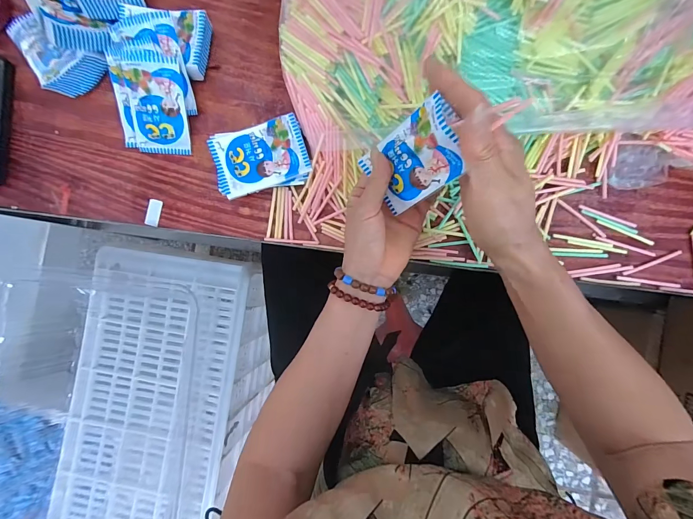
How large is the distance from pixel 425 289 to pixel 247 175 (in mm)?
717

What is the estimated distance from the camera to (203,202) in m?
0.41

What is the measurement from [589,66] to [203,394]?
719mm

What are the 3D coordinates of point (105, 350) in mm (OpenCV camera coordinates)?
(-475, 179, 650)

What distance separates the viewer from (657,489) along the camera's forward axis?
0.23 meters

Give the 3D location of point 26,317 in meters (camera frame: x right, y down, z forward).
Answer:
(-0.884, 0.162, 0.914)

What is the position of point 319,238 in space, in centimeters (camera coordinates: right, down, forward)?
(-3.2, -2.5, 39.1)

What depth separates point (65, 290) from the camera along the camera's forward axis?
1.04m

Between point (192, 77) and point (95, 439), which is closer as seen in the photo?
point (192, 77)

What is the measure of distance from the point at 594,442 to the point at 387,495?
0.20m

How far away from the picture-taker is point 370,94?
348 mm

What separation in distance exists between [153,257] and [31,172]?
25.5 cm

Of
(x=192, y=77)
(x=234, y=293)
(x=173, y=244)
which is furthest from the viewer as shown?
(x=173, y=244)

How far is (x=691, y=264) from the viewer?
1.170 feet

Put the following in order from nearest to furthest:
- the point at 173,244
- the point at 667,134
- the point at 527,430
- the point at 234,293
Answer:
the point at 667,134
the point at 527,430
the point at 234,293
the point at 173,244

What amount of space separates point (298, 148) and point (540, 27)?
26.6 centimetres

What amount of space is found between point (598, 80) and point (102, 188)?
576 millimetres

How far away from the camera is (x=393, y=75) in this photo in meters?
0.34

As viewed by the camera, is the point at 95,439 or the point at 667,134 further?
the point at 95,439

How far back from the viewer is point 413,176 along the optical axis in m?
0.29

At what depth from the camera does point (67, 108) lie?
0.42 m

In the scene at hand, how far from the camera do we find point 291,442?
29.8 cm

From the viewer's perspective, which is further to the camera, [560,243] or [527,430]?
[527,430]
